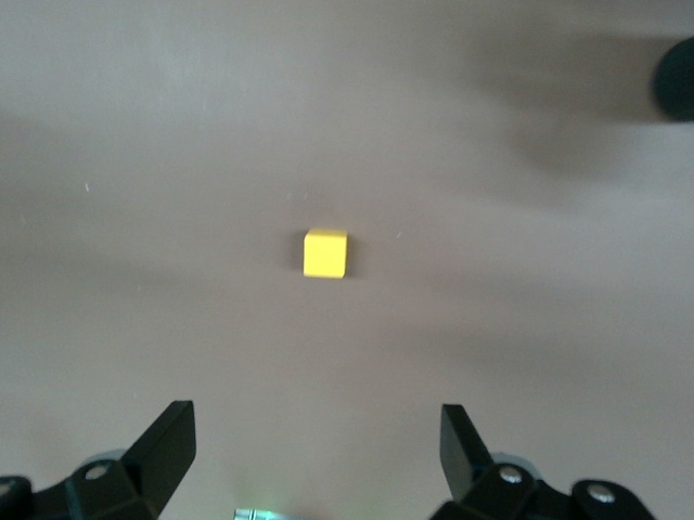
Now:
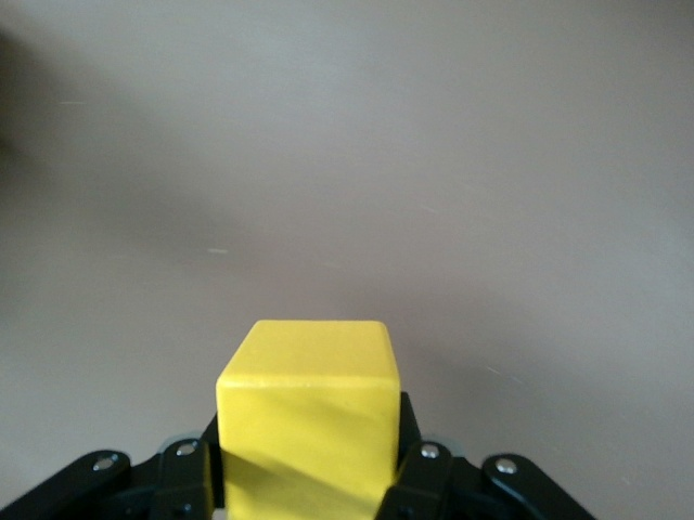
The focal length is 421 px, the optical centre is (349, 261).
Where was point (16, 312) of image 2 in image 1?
out of view
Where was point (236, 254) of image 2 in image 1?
[98, 186]
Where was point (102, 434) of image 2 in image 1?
[67, 350]
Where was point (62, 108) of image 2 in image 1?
out of view
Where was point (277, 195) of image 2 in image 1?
[106, 137]
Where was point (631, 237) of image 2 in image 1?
[329, 78]
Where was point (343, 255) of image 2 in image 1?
[164, 160]
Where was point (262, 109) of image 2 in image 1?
[72, 83]
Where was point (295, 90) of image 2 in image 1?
[86, 62]
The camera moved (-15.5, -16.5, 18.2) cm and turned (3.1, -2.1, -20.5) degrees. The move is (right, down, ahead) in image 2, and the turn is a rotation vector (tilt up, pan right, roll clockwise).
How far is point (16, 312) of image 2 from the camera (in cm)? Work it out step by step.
Same point in image 1: out of view, so can't triangulate
Estimated depth ≈ 41.6 cm
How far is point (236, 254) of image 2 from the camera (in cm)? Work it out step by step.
Same point in image 1: (98, 186)
Lens distortion: small
Corrected for the turn = (98, 186) rotated by (-3.1, 2.1, 20.5) degrees = (158, 133)
Shift in y = 133 - 254 = -121 px
Pixels from centre = 133 - 261 = -128 px
Depth = (focal length × move down - pixels from centre × move ahead) / shift = (421 × (-16.5) - (-128) × 18.2) / (-121) = (-6946.5 - (-2329.6)) / (-121) = -4616.9 / (-121) = 38.2 cm
